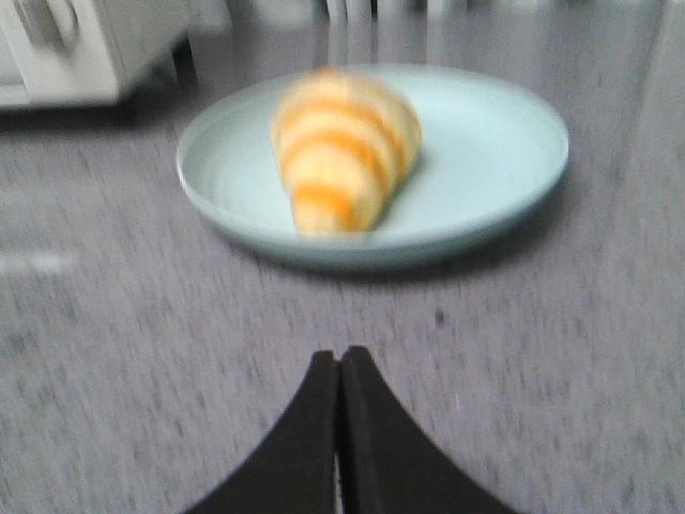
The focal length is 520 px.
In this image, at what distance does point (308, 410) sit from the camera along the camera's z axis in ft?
0.28

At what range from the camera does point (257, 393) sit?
0.589 feet

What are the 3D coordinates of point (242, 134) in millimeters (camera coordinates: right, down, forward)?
(-65, -70, 328)

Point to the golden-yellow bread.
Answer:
(343, 145)

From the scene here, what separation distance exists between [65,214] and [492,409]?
24.5 centimetres

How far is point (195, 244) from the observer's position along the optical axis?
25.7 cm

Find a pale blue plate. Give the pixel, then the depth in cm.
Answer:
(482, 161), 29.8 cm

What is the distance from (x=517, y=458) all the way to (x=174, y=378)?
0.12 metres

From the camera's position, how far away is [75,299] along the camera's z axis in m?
0.23

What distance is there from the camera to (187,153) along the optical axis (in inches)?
11.09

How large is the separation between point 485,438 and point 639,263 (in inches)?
4.46

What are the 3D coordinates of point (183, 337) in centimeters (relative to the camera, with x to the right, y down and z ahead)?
(-6.3, 3.6, 20.4)

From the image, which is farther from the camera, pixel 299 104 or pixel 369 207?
pixel 299 104

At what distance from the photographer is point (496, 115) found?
1.055ft

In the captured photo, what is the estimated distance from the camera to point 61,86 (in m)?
0.34

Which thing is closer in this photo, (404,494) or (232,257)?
(404,494)

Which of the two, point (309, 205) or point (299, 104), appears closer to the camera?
point (309, 205)

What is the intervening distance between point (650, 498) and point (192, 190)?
0.21 meters

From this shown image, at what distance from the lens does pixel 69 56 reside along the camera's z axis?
0.33 m
